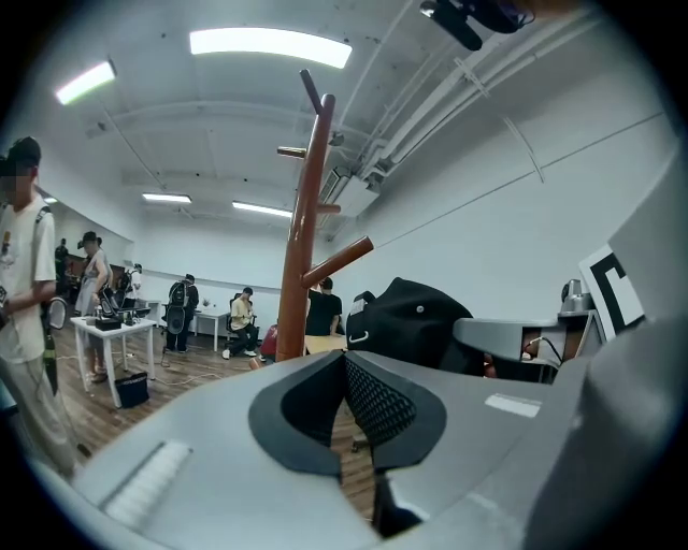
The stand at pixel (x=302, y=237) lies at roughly 18cm from the camera.
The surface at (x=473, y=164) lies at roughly 117cm from the camera.
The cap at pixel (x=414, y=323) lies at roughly 16cm from the camera.
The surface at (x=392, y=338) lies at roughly 16cm from the camera.
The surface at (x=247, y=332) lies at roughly 293cm from the camera.
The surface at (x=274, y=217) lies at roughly 378cm from the camera.
